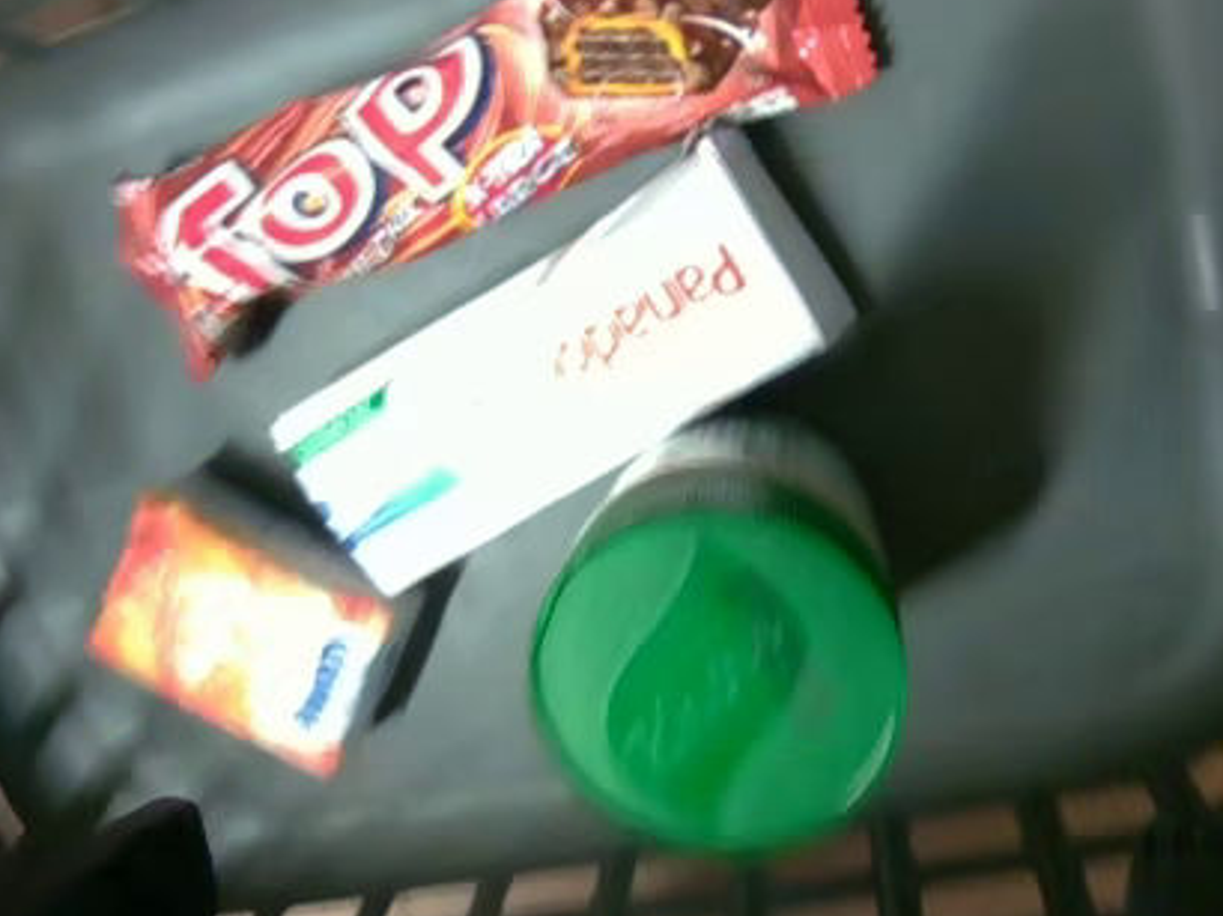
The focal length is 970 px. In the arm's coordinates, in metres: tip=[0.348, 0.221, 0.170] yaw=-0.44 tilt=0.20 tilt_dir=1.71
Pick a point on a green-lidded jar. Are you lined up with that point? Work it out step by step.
Green-lidded jar: at (720, 666)
Going straight down, the gripper lands at: (703, 599)
Offset right in the image ≈ 0.003 m
Offset up in the image ≈ -0.012 m
Image right, in the arm's axes = (cos(yaw), sin(yaw)) = (cos(-0.44), sin(-0.44)) = (0.905, -0.426)
Image up, in the arm's axes = (-sin(yaw), cos(yaw)) = (0.426, 0.905)
Move = offset right × image right + offset up × image up = 0.003 × (0.905, -0.426) + (-0.012) × (0.426, 0.905) = (-0.002, -0.012) m
Target = tip + move = (0.348, 0.221) + (-0.002, -0.012) = (0.346, 0.209) m
Length of the move = √((-0.002)² + (-0.012)²) = 0.012 m
Lined up (within 0.02 m)? 0.012 < 0.02, so yes
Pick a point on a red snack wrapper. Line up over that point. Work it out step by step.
Red snack wrapper: at (607, 61)
Going straight down, the gripper lands at: (703, 599)
Offset right in the image ≈ -0.026 m
Offset up in the image ≈ 0.091 m
Image right, in the arm's axes = (cos(yaw), sin(yaw)) = (cos(-0.44), sin(-0.44)) = (0.905, -0.426)
Image up, in the arm's axes = (-sin(yaw), cos(yaw)) = (0.426, 0.905)
Move = offset right × image right + offset up × image up = -0.026 × (0.905, -0.426) + 0.091 × (0.426, 0.905) = (0.015, 0.093) m
Target = tip + move = (0.348, 0.221) + (0.015, 0.093) = (0.363, 0.314) m
Length of the move = √(0.015² + 0.093²) = 0.094 m
Lined up before moving (within 0.02 m)? 0.094 ≥ 0.02, so no
